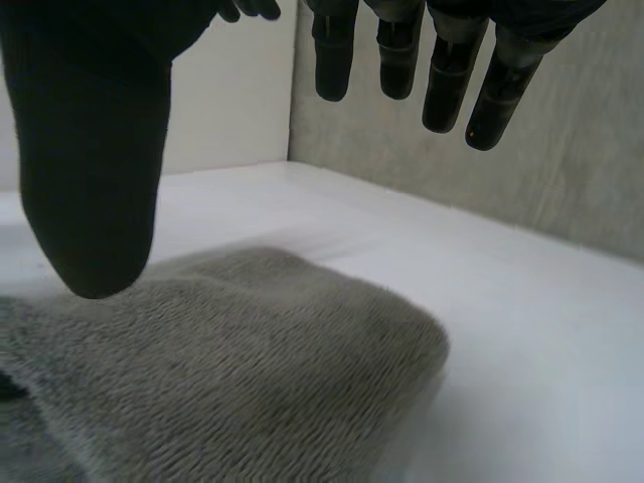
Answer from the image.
Q1. From this vantage point, how far off is the spot at (562, 323)? (in mm) Roughly is fine. Digits only.
A1. 367

Q2. Is the spot at (224, 127) nearer to the camera than the spot at (399, 451), or the other way round?
A2. spot at (399, 451)

Q3. The spot at (352, 293) — depth? (in mm) Roughly is fine. Digits only.
A3. 363

